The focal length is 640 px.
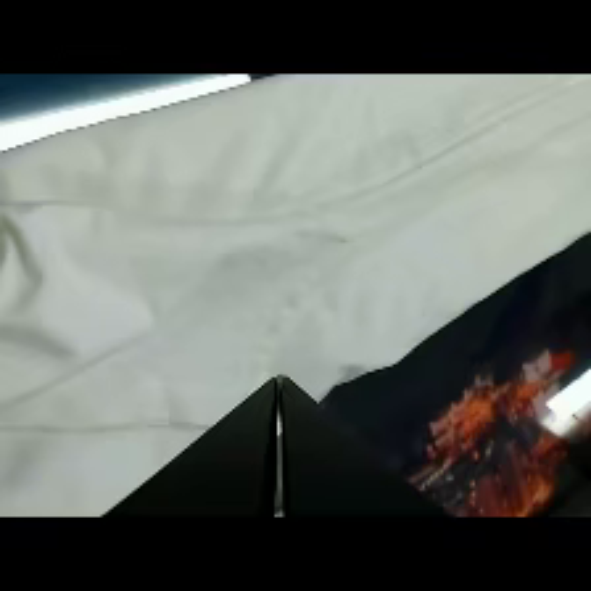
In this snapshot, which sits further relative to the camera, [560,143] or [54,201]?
[560,143]

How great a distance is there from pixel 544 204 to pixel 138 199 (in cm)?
34.7

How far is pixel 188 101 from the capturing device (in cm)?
35.6

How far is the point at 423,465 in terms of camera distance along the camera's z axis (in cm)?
46.5

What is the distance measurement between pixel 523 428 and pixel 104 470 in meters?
0.35

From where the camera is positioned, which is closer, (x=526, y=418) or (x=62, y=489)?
(x=62, y=489)

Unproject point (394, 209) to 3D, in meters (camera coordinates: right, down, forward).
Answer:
(0.082, -0.066, 0.437)

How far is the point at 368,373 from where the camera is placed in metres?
0.43

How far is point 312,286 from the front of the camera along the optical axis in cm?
40.4

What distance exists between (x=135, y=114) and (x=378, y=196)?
172 millimetres

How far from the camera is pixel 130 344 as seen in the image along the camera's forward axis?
342 millimetres

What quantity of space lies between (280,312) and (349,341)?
2.28 inches

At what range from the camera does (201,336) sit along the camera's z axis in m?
0.36

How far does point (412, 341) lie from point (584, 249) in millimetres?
212

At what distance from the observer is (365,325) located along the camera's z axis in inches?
16.85

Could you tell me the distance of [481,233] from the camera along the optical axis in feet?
1.59

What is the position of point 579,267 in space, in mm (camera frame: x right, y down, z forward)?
(263, -33, 550)

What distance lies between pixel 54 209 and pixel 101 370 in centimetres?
8.7

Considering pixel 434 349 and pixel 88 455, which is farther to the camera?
pixel 434 349

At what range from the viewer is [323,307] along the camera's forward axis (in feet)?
1.34

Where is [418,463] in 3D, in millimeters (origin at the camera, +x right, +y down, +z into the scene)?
(104, 115, 462)
